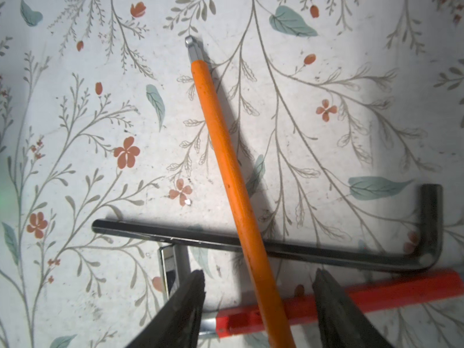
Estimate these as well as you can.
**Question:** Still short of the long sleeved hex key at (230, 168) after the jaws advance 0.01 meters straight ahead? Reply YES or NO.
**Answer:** YES

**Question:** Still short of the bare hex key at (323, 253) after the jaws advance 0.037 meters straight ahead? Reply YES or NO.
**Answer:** NO

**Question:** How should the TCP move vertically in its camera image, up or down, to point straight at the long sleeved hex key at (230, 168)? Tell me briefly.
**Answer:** Up from the camera's view.

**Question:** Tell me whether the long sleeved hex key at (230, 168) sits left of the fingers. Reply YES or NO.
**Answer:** YES

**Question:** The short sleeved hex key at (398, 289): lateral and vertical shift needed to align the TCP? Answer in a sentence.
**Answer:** It needs 0.07 meters to the right and 0.01 meters down.

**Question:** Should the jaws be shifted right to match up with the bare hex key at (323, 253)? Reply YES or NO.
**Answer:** YES

